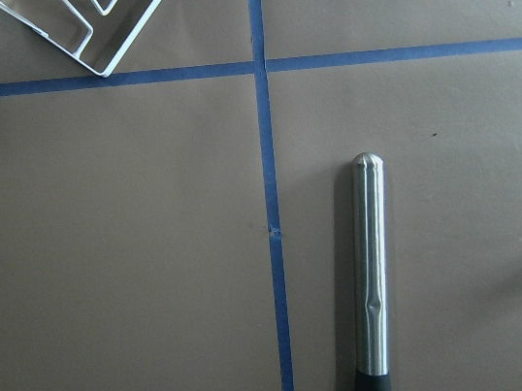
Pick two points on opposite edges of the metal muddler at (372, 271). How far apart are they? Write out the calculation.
Actual size ≈ 2.3 cm
Opposite edges: (355, 271), (385, 271)
Size in pixels = 385 − 355 = 30 px
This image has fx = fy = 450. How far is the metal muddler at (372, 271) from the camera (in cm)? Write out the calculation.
Depth = focal length × actual size ÷ size in pixels = 450 × 2.3 ÷ 30 = 34.5 cm
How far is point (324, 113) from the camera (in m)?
0.361
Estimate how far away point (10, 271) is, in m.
0.361
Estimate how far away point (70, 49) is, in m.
0.351
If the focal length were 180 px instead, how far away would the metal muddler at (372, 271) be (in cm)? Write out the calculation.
Depth = focal length × actual size ÷ size in pixels = 180 × 2.3 ÷ 30 = 13.8 cm
